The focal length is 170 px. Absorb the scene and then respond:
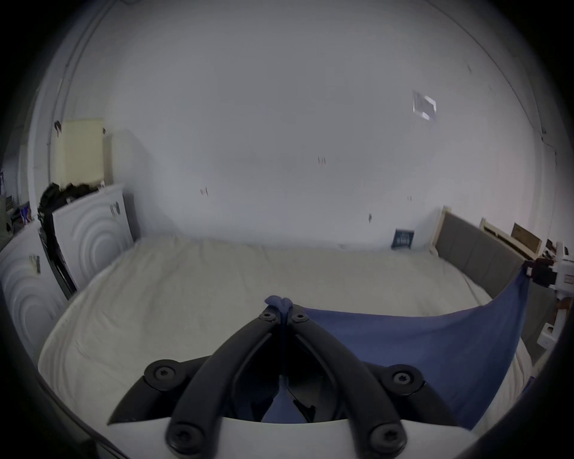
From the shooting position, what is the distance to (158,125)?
716 mm

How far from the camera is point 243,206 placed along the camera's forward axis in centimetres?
92.7

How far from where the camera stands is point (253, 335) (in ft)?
0.233

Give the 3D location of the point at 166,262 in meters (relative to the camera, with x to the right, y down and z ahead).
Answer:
(-0.553, 0.148, 0.641)

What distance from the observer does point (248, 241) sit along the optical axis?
1008 mm

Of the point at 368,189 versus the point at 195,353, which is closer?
the point at 195,353

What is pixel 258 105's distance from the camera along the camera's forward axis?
2.351 ft

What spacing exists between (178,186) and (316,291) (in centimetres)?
95.2

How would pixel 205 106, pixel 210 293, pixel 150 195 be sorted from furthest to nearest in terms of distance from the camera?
pixel 150 195 → pixel 205 106 → pixel 210 293

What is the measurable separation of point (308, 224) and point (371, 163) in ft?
1.677

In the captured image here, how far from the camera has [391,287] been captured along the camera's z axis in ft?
2.052

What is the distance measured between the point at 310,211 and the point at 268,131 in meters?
0.486

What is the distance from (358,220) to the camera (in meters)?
0.963

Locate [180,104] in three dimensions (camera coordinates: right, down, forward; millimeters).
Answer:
(-619, -730, 679)

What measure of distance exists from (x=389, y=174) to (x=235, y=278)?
98.4 centimetres

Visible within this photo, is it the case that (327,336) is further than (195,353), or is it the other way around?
(195,353)

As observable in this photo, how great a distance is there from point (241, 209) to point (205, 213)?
0.755ft

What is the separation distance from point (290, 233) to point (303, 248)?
12.8cm

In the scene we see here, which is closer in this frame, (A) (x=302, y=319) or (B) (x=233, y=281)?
(A) (x=302, y=319)

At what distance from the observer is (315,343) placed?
0.064 m

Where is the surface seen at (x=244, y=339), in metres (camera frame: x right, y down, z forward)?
(-0.020, 0.051, 0.067)

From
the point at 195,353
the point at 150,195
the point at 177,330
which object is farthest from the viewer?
the point at 150,195

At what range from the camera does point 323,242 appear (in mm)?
1012
